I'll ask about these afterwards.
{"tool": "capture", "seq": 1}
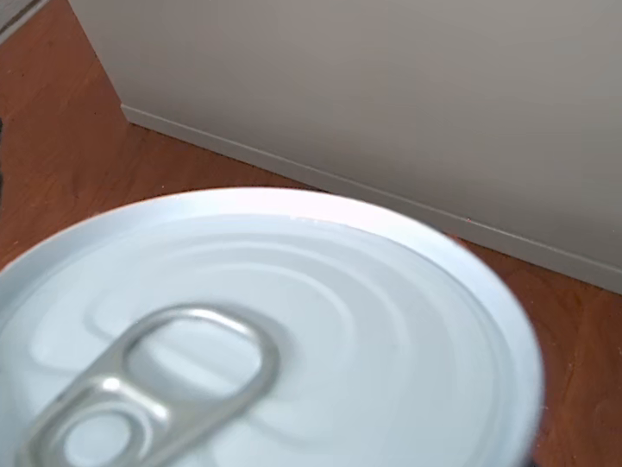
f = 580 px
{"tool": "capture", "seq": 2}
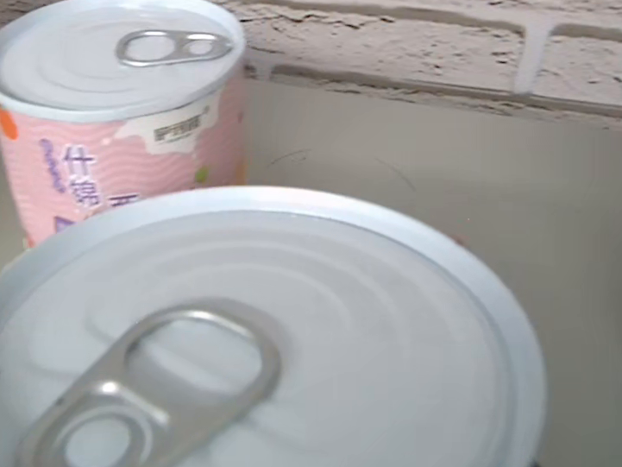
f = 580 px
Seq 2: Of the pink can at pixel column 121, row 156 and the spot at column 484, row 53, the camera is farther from the spot at column 484, row 53.
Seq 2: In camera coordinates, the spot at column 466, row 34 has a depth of 35.8 cm.
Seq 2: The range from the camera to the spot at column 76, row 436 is 6.9 cm.
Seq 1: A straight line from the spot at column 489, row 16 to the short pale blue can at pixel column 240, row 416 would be 23.2 cm long.
